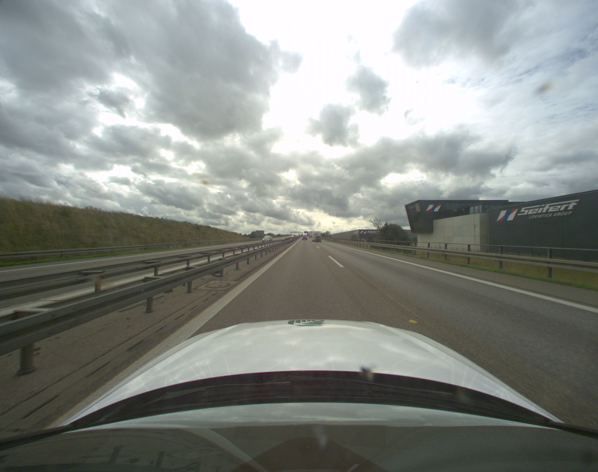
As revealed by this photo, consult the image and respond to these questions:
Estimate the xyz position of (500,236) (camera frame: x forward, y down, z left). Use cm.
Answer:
(7058, 48, -6241)

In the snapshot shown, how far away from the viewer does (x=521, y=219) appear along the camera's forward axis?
6347 centimetres

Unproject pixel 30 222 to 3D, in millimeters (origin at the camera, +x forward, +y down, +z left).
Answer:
(21768, -1134, 26494)

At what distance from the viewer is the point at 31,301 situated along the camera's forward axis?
524 cm

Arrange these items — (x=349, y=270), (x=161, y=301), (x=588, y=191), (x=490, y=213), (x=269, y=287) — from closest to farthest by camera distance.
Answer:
(x=161, y=301) < (x=269, y=287) < (x=349, y=270) < (x=588, y=191) < (x=490, y=213)

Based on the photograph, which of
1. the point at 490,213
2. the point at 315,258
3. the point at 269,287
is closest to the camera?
the point at 269,287

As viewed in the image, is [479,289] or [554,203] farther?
[554,203]

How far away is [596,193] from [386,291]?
7268cm

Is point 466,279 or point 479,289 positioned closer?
point 479,289

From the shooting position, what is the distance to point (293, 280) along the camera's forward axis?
7.66 m

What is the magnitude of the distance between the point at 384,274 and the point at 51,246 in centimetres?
2942

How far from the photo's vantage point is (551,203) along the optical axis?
55820 mm

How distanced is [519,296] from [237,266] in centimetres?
984

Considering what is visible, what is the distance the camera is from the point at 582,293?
5767mm

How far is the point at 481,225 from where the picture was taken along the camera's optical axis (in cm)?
7897

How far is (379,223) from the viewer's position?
1374 inches

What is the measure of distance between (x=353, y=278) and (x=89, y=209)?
40747 millimetres

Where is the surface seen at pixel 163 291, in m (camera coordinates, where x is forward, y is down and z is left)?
(4.43, 1.11, 2.76)

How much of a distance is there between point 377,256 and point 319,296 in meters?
11.7

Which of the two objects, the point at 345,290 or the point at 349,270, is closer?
the point at 345,290

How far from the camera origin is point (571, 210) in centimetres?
5170

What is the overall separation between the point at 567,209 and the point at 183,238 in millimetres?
86983

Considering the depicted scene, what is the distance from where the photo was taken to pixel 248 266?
37.6 ft
